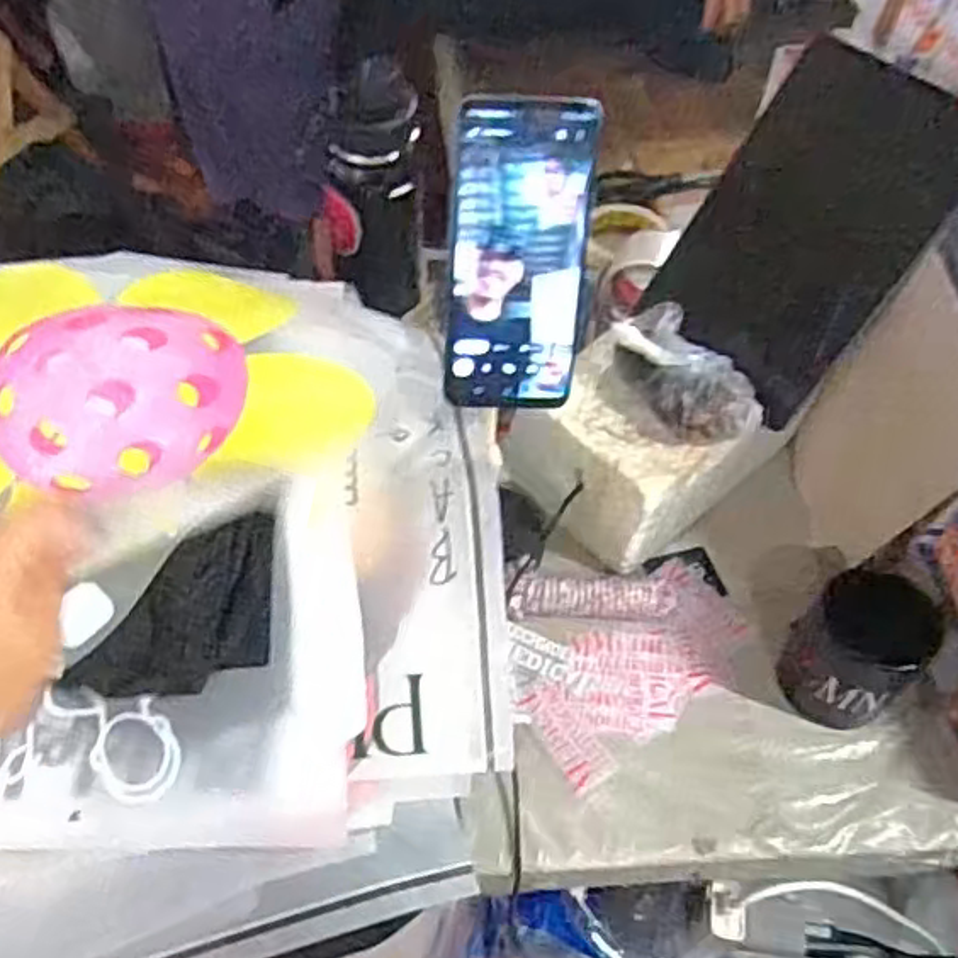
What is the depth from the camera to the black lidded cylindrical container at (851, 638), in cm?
67.8
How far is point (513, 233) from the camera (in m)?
0.523
